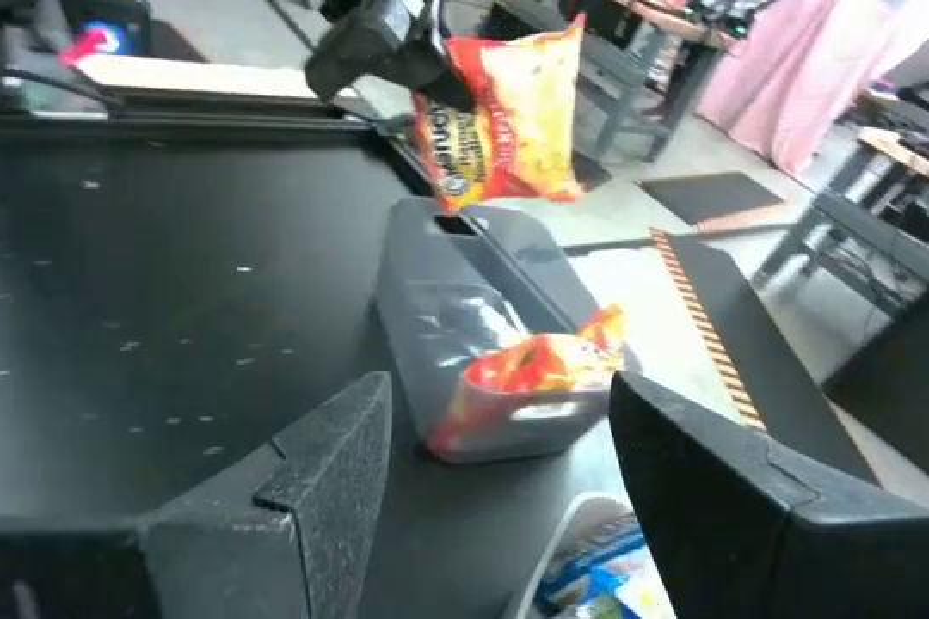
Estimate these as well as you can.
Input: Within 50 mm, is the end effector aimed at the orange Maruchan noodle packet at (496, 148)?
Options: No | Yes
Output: Yes
